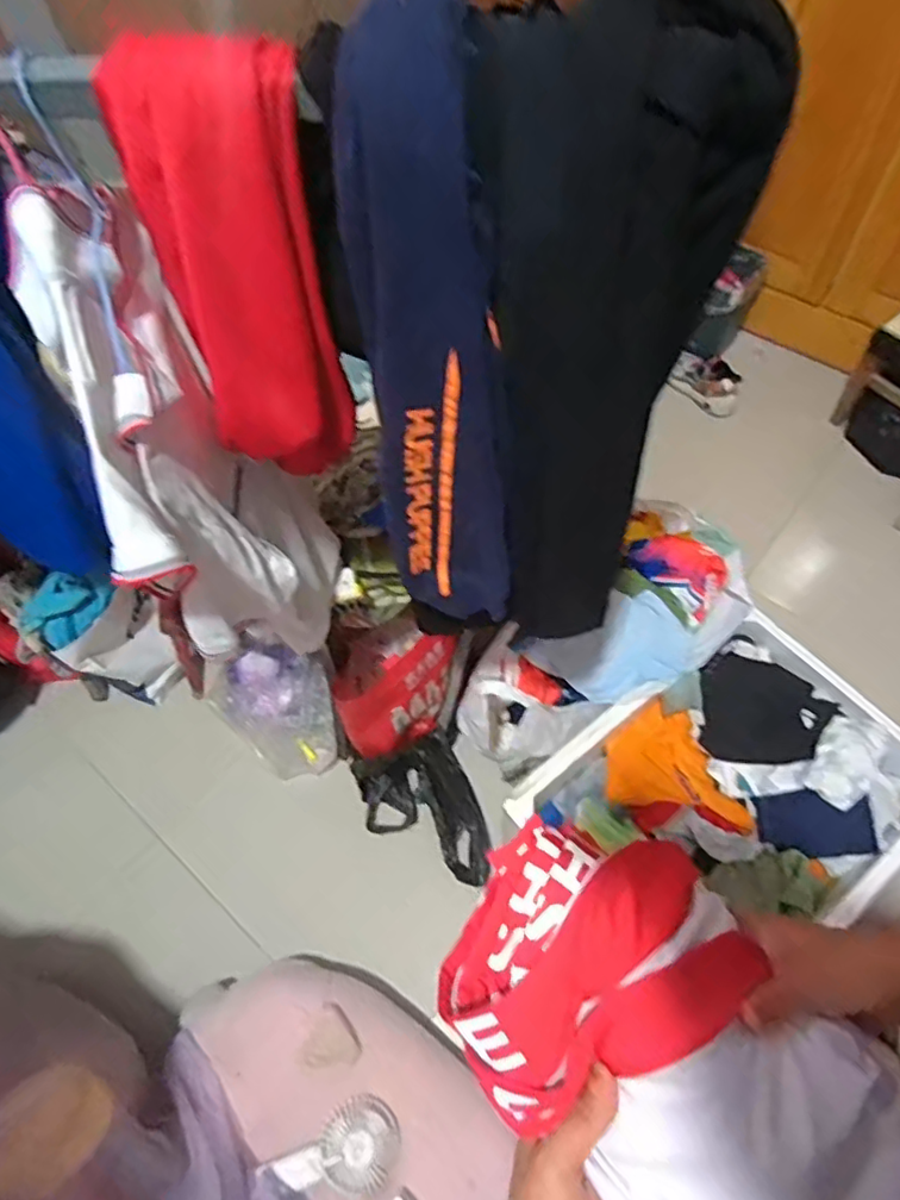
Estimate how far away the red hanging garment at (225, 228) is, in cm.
51.8
